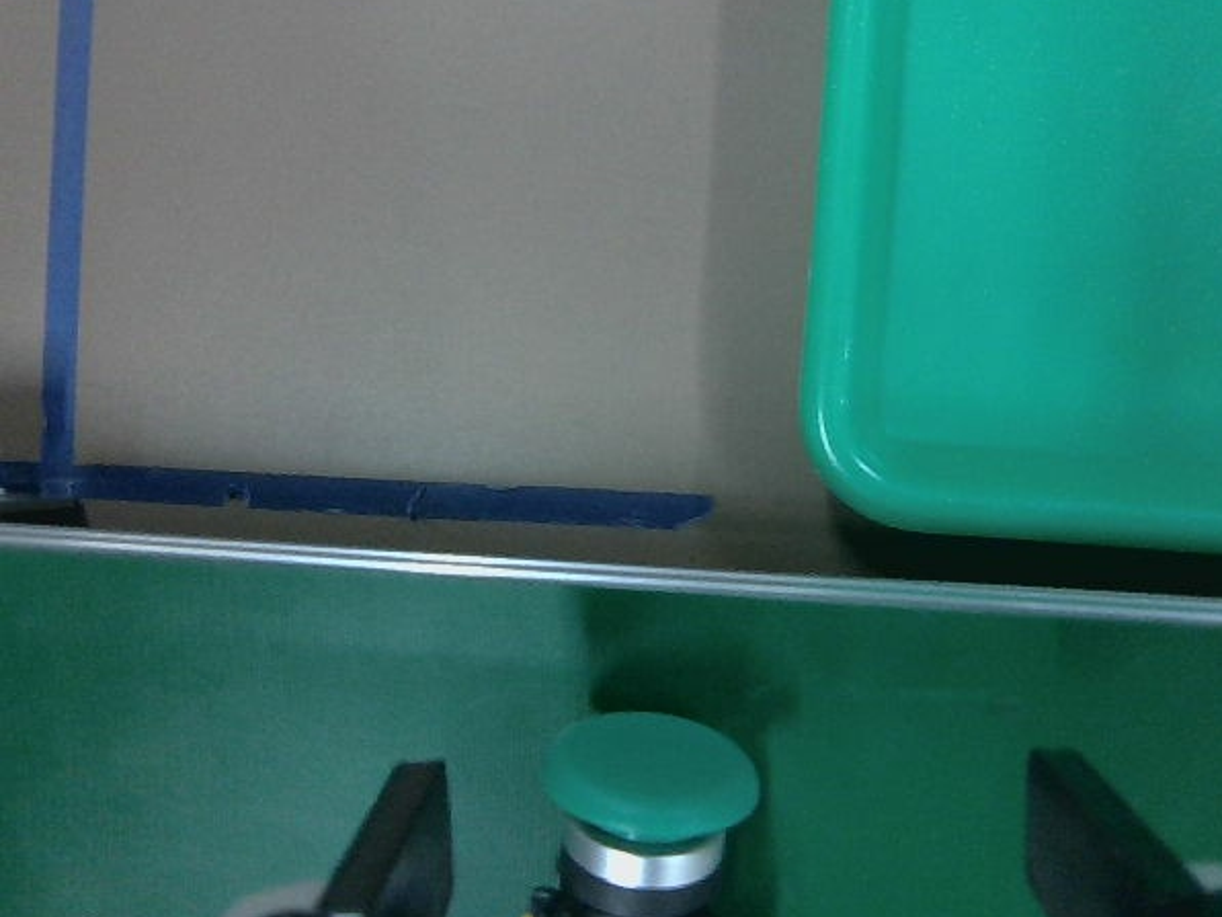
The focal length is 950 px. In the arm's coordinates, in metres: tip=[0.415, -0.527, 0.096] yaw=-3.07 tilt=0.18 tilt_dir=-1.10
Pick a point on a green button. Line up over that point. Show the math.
Green button: at (640, 776)
Where the gripper would land: (730, 732)
Error right in the picture: about -0.018 m
Error up in the picture: about -0.007 m
Picture right, in the arm's axes = (cos(yaw), sin(yaw)) = (cos(-3.07), sin(-3.07)) = (-0.997, -0.072)
Picture up, in the arm's axes = (-sin(yaw), cos(yaw)) = (0.072, -0.997)
Move = error right * picture right + error up * picture up = -0.018 * (-0.997, -0.072) + (-0.007) * (0.072, -0.997) = (0.017, 0.008) m
New position = tip + move = (0.415, -0.527) + (0.017, 0.008) = (0.432, -0.519) m
Length of the move = sqrt(0.017^2 + 0.008^2) = 0.019 m
Lined up before moving (within 0.02 m)? 0.019 < 0.02, so yes
